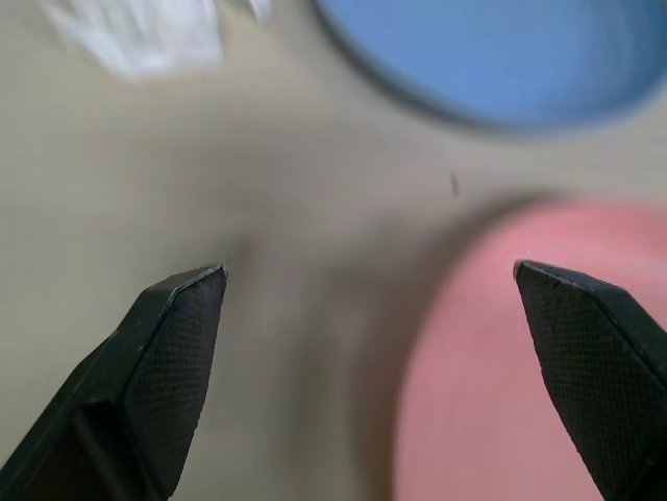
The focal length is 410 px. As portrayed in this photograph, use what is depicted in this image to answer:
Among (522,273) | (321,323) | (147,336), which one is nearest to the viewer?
(147,336)

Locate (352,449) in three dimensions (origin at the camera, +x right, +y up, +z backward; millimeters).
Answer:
(7, -61, -126)

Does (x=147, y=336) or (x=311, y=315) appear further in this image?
(x=311, y=315)

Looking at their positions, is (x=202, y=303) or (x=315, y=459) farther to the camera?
(x=315, y=459)

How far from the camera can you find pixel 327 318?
14.2 cm

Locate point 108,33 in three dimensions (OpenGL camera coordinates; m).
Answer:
(-0.080, 0.079, -0.149)

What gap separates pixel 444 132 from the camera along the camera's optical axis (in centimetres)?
18.3

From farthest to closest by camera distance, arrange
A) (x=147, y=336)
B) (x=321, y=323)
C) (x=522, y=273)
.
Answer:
(x=321, y=323), (x=522, y=273), (x=147, y=336)

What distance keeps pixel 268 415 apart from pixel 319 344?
0.027 meters

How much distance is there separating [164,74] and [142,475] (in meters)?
0.150

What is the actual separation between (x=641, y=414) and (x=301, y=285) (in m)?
0.102

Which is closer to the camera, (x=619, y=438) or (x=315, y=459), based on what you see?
(x=619, y=438)

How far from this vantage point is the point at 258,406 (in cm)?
12.5

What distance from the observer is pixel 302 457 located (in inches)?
4.82

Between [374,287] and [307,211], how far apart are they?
3.8 cm

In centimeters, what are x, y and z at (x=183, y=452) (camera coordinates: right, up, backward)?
(-2.6, -3.7, -7.4)

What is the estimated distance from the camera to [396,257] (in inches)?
6.08

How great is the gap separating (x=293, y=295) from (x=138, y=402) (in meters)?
0.084

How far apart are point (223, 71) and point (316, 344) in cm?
11.7

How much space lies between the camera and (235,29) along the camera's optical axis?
0.579 feet

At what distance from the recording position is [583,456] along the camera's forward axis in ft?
0.241

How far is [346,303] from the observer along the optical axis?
0.145 m

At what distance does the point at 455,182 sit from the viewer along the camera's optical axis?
173 mm
